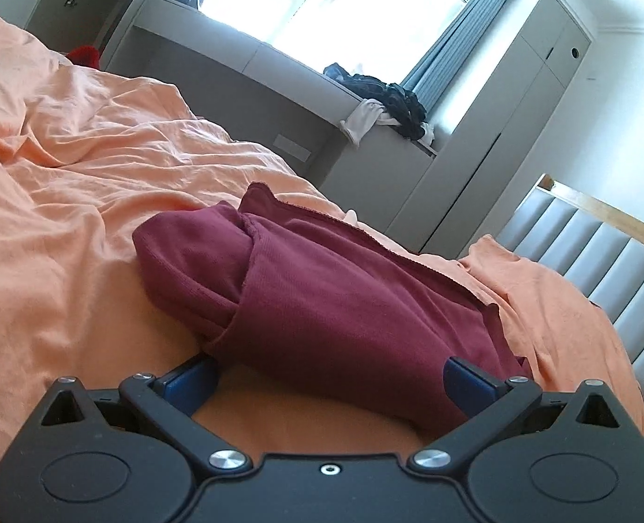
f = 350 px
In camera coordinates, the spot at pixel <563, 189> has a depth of 1.36 metres.
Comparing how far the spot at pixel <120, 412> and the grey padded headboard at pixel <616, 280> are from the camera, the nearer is the spot at pixel <120, 412>.
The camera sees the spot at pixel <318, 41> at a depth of 2.10 metres.
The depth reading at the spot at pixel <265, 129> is 2.14 metres.
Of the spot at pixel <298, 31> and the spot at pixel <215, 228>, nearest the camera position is the spot at pixel <215, 228>.
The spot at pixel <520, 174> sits 1.93 metres from the camera.
